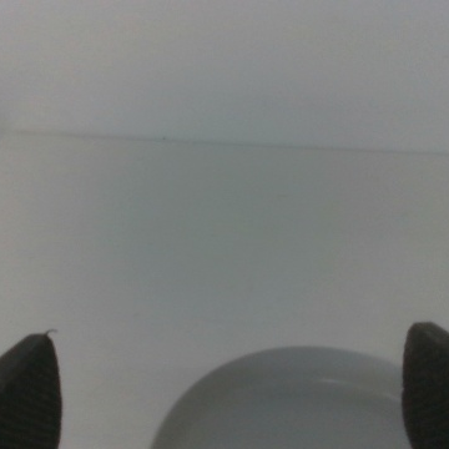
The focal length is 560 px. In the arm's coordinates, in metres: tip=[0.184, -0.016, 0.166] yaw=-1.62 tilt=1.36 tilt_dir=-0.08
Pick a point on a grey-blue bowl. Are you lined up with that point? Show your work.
Grey-blue bowl: at (288, 399)
Where the gripper would land if lowered straight down: below the picture
Error right in the picture ~ 0.057 m
Error up in the picture ~ 0.134 m
Picture right, in the arm's axes = (cos(yaw), sin(yaw)) = (cos(-1.62), sin(-1.62)) = (-0.049, -0.999)
Picture up, in the arm's axes = (-sin(yaw), cos(yaw)) = (0.999, -0.049)
Move = error right * picture right + error up * picture up = 0.057 * (-0.049, -0.999) + 0.134 * (0.999, -0.049) = (0.131, -0.064) m
Goal = tip + move = (0.184, -0.016) + (0.131, -0.064) = (0.315, -0.080) m
Length of the move = sqrt(0.131**2 + (-0.064)**2) = 0.146 m
Lined up (within 0.02 m)? 0.146 >= 0.02, so no
